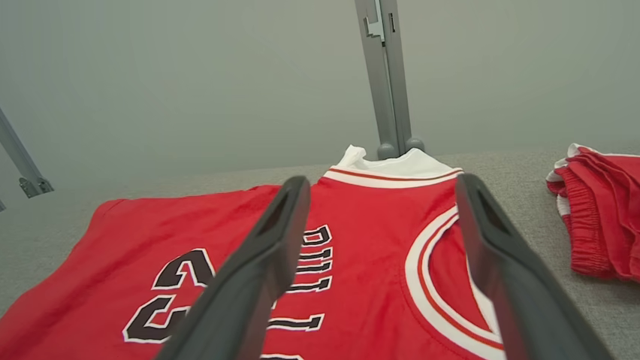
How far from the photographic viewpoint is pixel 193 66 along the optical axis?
2.557 feet

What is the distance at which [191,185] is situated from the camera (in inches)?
20.24

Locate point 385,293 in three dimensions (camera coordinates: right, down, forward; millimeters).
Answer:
(45, 77, 252)

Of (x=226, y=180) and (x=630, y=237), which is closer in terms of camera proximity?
(x=630, y=237)

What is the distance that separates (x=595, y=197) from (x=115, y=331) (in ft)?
1.179

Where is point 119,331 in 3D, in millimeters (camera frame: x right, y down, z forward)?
(-147, 111, 296)

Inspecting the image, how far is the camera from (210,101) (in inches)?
31.93

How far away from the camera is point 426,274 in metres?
0.253

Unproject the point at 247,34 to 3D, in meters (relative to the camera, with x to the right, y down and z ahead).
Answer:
(-0.139, -0.281, 0.716)

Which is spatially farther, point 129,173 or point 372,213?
point 129,173

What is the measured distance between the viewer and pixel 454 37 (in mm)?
631

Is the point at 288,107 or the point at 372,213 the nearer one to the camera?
the point at 372,213

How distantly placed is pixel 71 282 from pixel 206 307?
343 millimetres

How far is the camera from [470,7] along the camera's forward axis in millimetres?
597

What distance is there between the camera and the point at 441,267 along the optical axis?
0.857ft

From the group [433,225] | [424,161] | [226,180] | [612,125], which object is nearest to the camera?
[433,225]

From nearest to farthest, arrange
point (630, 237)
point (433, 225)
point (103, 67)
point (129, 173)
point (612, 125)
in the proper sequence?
point (630, 237), point (433, 225), point (612, 125), point (103, 67), point (129, 173)

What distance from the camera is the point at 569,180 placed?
261 millimetres

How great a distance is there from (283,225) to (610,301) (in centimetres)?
23.8

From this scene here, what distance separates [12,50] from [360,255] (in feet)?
3.227

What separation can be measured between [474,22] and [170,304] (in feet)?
2.021

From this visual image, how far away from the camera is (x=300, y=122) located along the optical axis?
2.579ft

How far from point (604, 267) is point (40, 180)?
1254 millimetres
